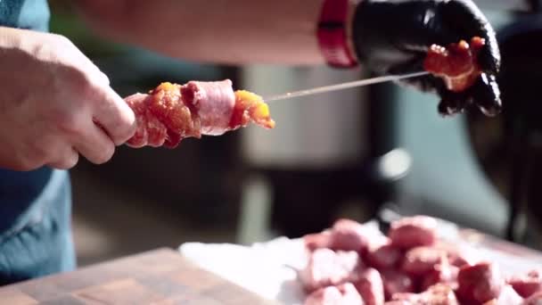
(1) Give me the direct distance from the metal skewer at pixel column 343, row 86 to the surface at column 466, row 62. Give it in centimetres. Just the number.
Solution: 11.5
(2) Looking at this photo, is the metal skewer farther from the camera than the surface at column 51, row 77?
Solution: yep
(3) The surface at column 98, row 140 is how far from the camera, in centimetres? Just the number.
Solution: 92.6
